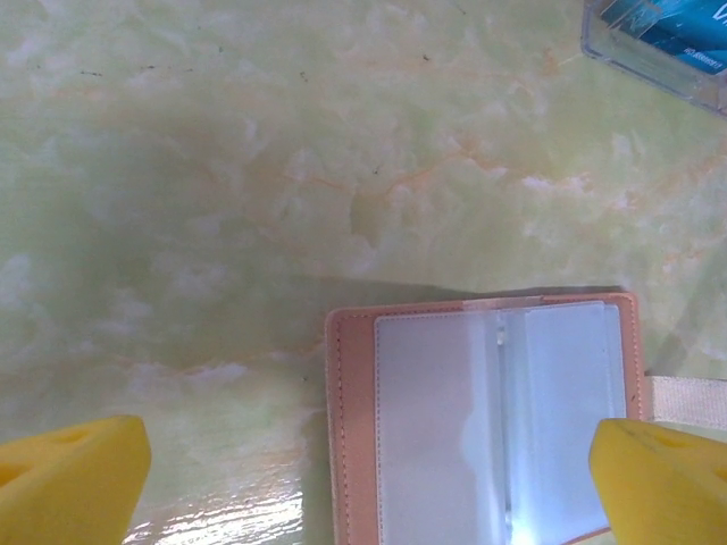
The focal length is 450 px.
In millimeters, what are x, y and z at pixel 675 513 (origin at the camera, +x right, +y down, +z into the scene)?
(48, 37, 68)

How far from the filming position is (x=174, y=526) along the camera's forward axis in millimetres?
138

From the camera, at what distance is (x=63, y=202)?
131mm

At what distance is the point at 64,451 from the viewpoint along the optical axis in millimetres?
74

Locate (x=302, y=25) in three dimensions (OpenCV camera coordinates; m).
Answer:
(-0.022, -0.090, 0.161)

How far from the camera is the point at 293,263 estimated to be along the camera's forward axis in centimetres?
15.6

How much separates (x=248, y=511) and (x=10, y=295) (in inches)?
3.84

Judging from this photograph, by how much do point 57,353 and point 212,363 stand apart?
44 mm

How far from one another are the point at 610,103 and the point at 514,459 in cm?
17.4

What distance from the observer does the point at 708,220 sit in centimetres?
24.0

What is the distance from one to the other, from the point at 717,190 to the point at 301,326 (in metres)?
0.244

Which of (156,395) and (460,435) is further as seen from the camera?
(460,435)

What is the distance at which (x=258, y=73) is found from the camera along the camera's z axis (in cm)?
15.5

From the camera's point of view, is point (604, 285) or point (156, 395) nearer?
point (156, 395)

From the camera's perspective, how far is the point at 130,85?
139 mm

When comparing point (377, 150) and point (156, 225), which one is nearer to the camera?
point (156, 225)

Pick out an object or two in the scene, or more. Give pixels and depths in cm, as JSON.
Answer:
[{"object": "card holder", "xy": [352, 433], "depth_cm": 16.0}]

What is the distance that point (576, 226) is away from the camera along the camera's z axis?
0.205m
